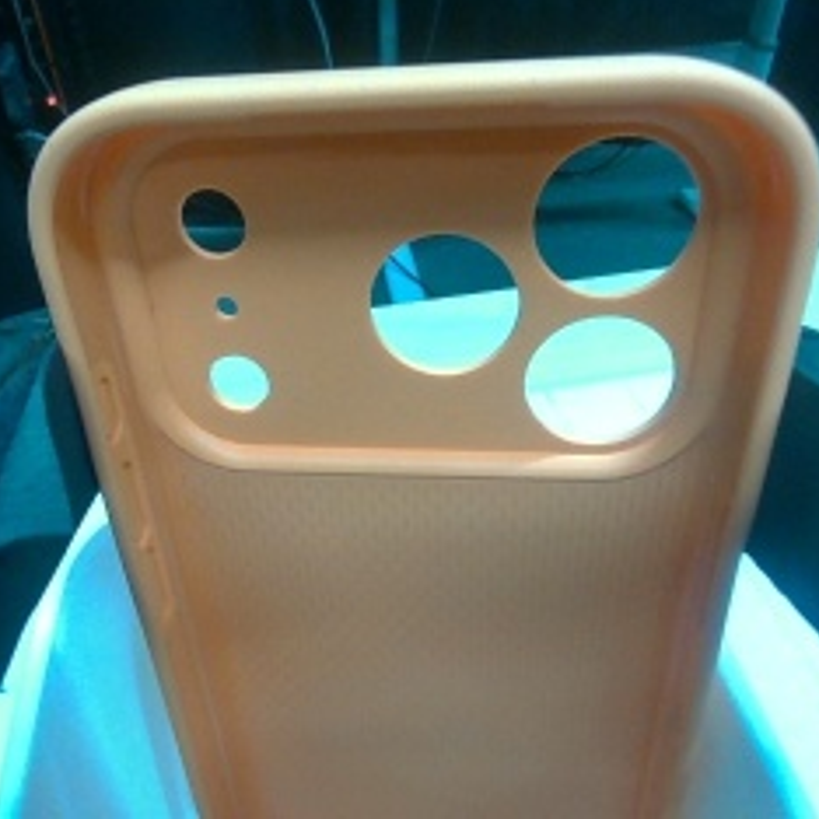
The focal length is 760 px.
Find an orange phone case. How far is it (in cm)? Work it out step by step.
Pixel: (428, 558)
Edges: (89, 437), (771, 437)
Size in the image = 771 - 89 = 682 px
Physical size ≈ 7.6 cm
Depth = focal length × physical size / size in the image = 760 × 7.6 / 682 = 8.5 cm
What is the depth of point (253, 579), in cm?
9.7
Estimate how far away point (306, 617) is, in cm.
9.9
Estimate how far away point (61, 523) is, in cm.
8.2
